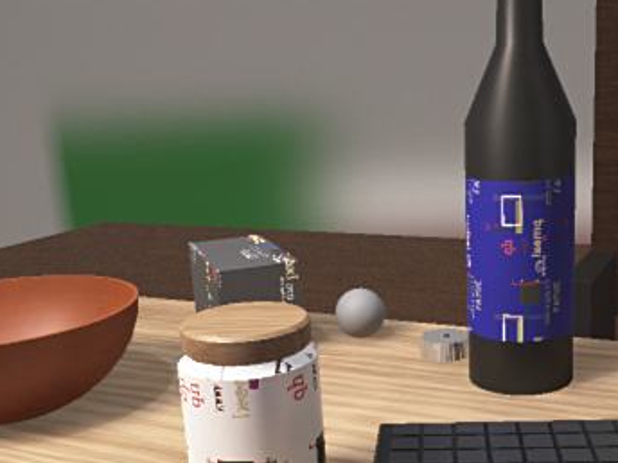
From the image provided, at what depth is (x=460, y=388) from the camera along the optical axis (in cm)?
59.6

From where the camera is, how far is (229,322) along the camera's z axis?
434mm

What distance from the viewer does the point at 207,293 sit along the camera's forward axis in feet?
2.386

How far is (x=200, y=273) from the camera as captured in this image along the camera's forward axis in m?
0.750
